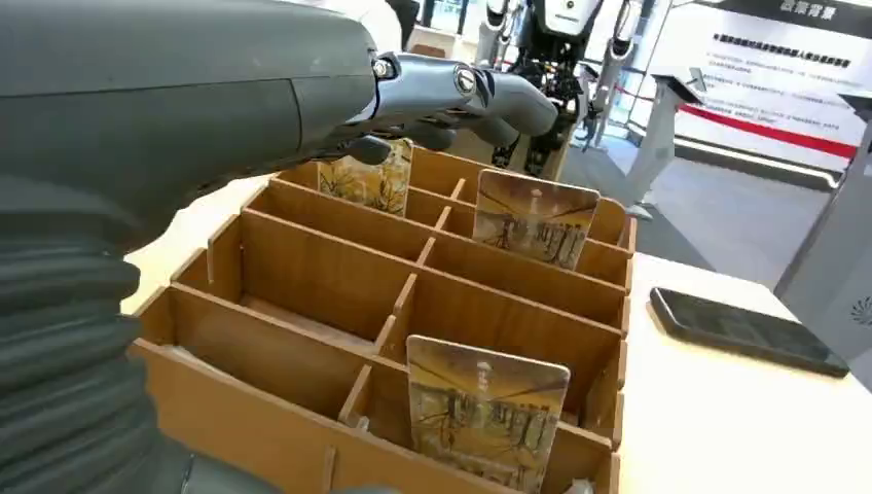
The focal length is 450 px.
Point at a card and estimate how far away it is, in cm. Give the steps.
Pixel: (485, 395)
Edge pixels: (411, 400), (554, 431)
Size in pixels = √((554 − 411)² + (431 − 400)²) = 146 px
Physical size ≈ 5.1 cm
Depth = focal length × physical size / size in pixels = 450 × 5.1 / 146 = 15.7 cm
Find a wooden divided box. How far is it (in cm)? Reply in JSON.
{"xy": [322, 278], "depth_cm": 22.1}
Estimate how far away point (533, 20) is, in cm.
199.1
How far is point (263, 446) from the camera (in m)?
0.169
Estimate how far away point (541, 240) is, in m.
0.208
